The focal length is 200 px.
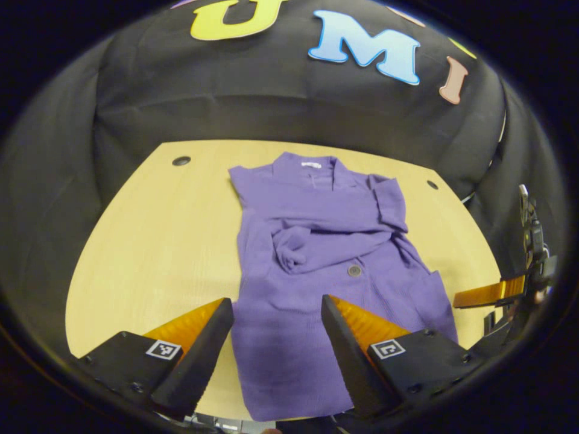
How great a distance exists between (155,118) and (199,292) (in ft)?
2.436

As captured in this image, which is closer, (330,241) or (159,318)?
(159,318)

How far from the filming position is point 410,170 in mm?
655

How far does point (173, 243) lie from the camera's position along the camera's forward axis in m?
0.293

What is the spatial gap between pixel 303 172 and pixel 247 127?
0.303 m

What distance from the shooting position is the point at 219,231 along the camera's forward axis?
1.079 ft

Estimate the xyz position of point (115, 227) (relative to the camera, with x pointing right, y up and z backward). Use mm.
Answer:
(-378, -23, -292)

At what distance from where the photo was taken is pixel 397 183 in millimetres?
396

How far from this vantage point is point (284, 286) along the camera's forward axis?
264 millimetres

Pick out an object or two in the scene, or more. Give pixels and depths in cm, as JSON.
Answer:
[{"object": "wooden table", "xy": [157, 241], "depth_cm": 29.0}, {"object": "purple garment", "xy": [308, 283], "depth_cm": 27.3}]

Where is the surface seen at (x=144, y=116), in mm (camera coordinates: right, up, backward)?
(-570, 470, -502)

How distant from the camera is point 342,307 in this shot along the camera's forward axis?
12.1cm

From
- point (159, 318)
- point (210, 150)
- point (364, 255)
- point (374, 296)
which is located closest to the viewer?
point (159, 318)

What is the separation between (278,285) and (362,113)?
66.0 cm

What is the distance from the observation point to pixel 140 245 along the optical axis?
276 millimetres

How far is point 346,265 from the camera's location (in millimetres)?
300

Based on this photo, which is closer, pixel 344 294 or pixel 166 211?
pixel 344 294

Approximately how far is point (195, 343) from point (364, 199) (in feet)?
1.422
